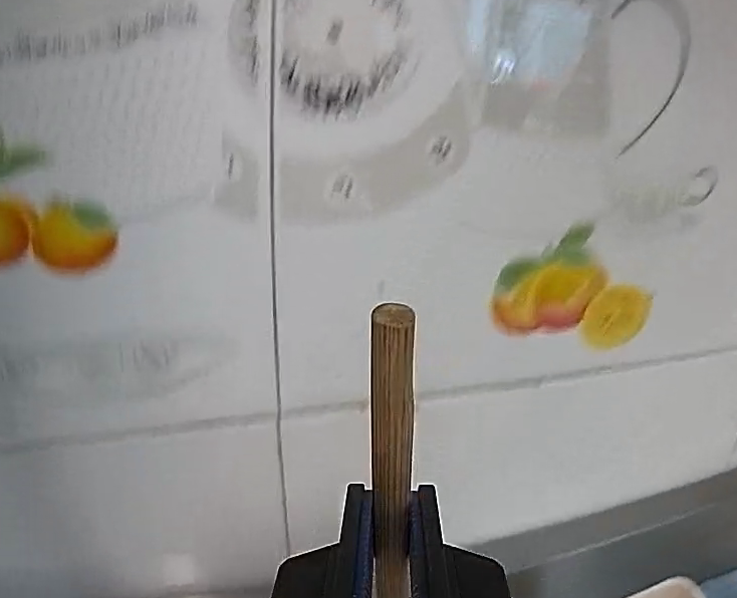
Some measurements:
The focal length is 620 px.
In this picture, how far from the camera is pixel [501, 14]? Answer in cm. 23.1
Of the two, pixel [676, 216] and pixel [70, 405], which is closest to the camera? pixel [70, 405]
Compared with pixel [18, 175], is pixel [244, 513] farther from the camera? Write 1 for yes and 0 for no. 1
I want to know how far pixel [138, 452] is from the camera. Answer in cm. 26.1
